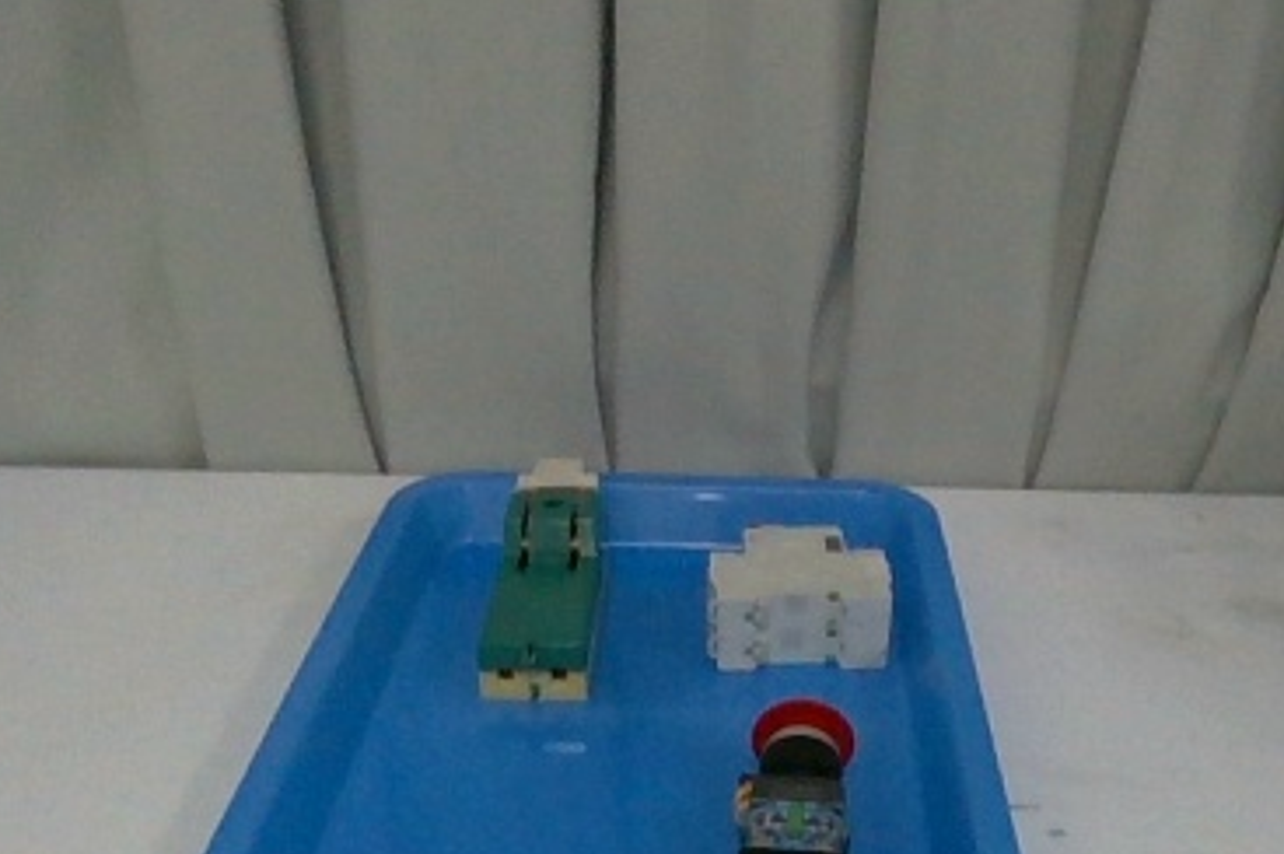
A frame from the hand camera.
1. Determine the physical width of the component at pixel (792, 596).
Roughly 7.6 cm.
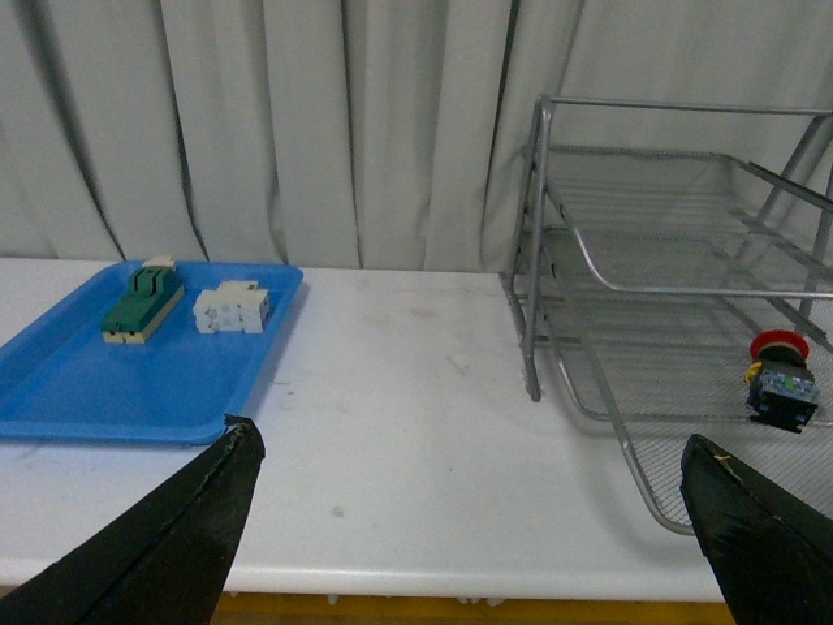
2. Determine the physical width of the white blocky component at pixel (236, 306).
Roughly 8.4 cm.
